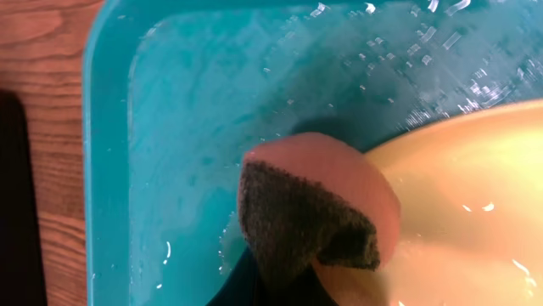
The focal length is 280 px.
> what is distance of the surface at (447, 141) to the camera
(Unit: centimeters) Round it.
Somewhere near 9 centimeters.
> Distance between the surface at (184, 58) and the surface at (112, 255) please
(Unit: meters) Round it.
Close to 0.11 meters.
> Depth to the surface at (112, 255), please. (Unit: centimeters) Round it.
15 centimeters or so.
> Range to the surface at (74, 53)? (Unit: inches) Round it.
6 inches or so.
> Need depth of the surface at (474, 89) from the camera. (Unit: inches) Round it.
I'd say 4 inches.
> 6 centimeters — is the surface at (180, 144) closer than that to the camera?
Nope.
